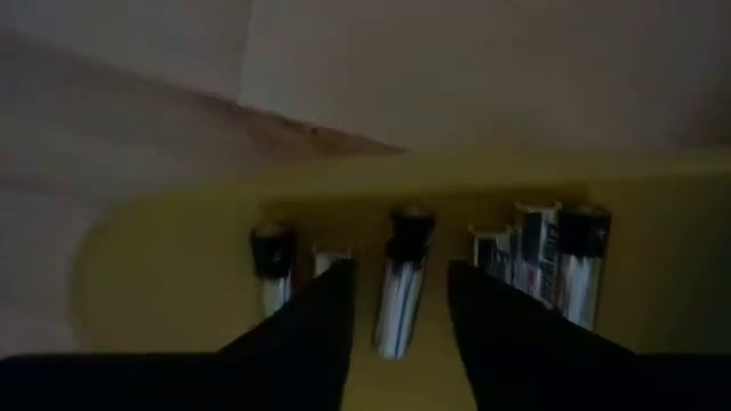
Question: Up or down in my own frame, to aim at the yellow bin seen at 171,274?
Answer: Down.

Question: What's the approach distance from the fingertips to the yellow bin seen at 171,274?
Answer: 1.9 cm.

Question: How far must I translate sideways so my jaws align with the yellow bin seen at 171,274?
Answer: 8.1 cm to the left.

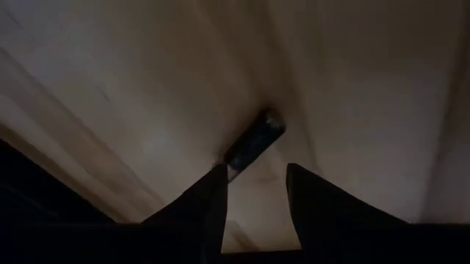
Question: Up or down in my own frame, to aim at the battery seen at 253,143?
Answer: Up.

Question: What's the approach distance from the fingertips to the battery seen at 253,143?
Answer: 0.5 cm.

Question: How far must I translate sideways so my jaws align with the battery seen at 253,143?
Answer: 0.2 cm to the left.

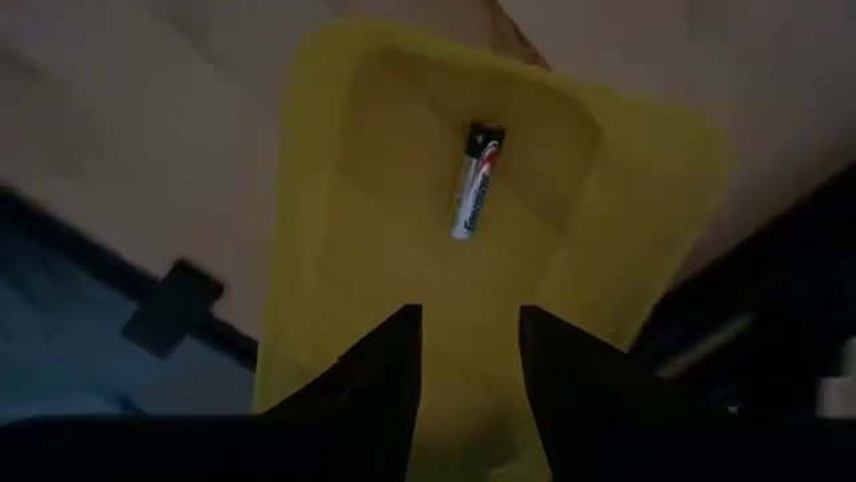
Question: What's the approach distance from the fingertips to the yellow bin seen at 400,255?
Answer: 9.9 cm.

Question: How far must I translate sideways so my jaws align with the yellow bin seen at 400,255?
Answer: 2.5 cm to the left.

